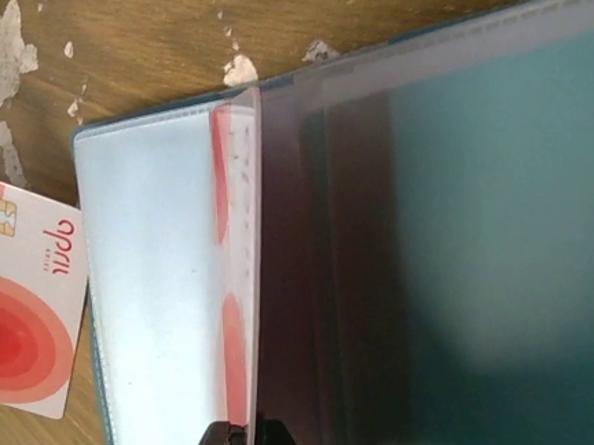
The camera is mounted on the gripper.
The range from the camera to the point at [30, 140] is 169 mm.
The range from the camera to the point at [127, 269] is 126 mm.
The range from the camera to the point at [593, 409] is 75 mm.
